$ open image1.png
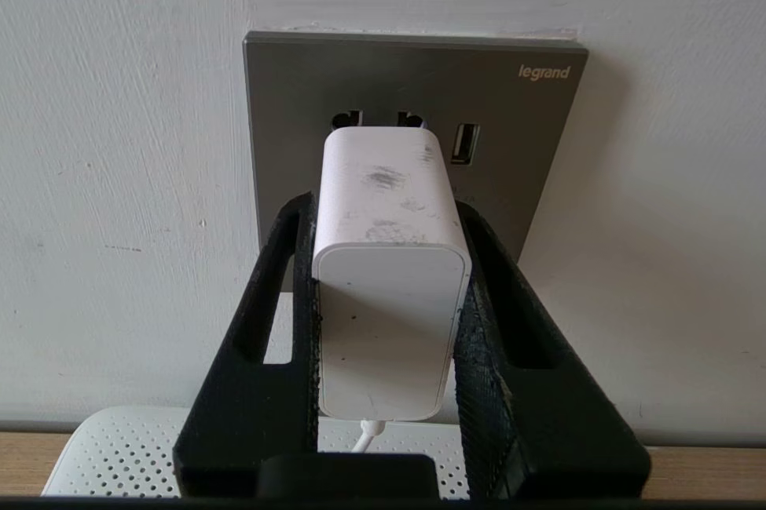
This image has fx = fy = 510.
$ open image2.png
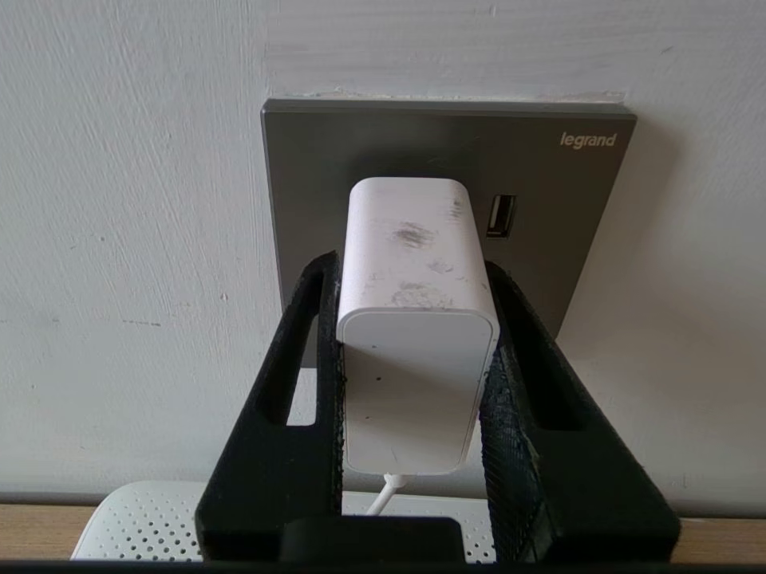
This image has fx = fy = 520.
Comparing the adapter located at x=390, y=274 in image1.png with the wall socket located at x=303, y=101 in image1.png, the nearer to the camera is the adapter.
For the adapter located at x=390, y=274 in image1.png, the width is 2.9 centimeters.
